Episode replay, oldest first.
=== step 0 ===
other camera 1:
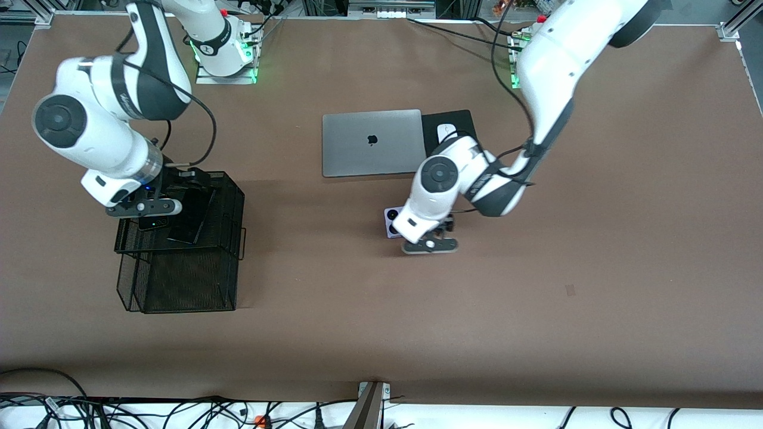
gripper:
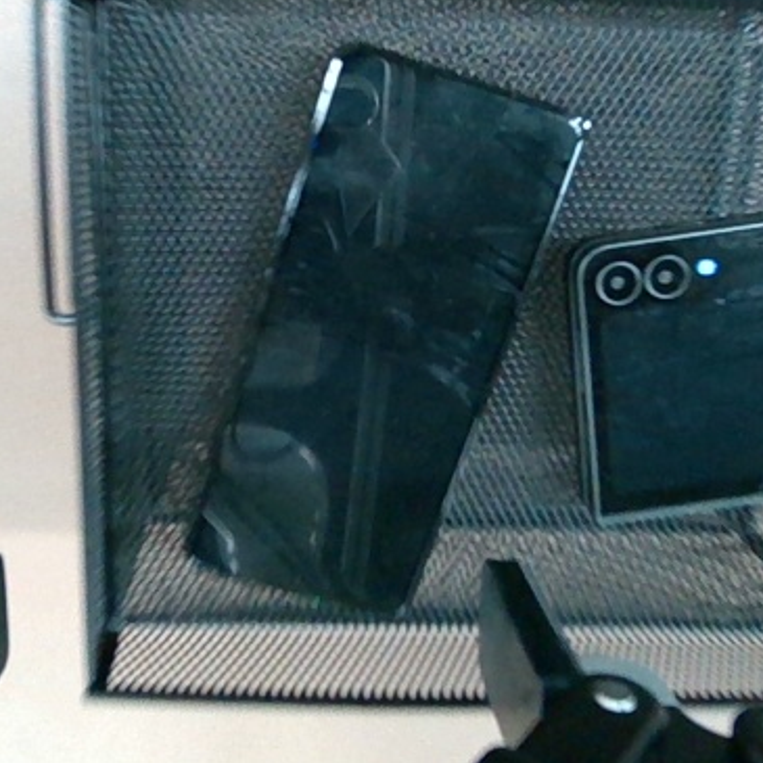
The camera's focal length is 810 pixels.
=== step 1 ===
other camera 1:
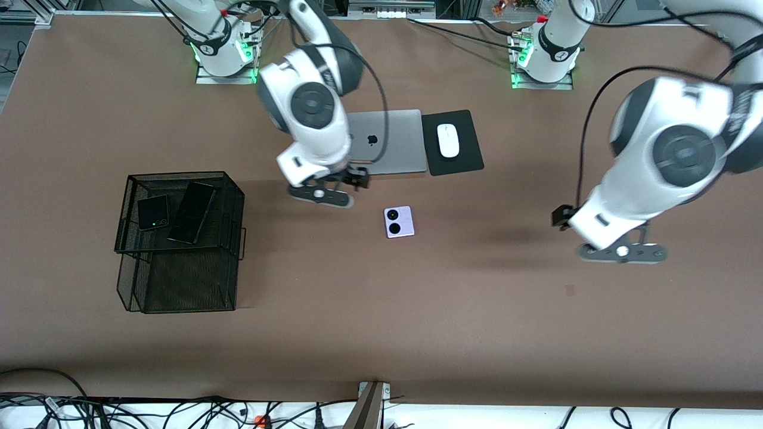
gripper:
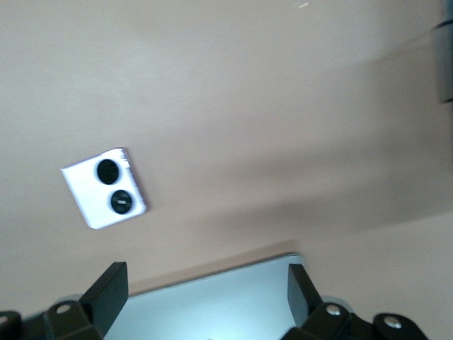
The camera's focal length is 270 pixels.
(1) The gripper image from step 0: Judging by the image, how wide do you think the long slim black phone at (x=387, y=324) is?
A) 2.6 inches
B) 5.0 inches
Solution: A
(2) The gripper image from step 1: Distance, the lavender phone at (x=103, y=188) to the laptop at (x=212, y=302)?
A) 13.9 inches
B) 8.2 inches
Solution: B
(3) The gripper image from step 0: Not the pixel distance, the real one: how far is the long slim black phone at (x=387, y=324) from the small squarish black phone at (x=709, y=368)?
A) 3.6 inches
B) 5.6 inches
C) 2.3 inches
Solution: A
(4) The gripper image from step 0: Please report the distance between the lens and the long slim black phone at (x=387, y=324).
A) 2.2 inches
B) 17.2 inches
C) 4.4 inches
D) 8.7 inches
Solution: D
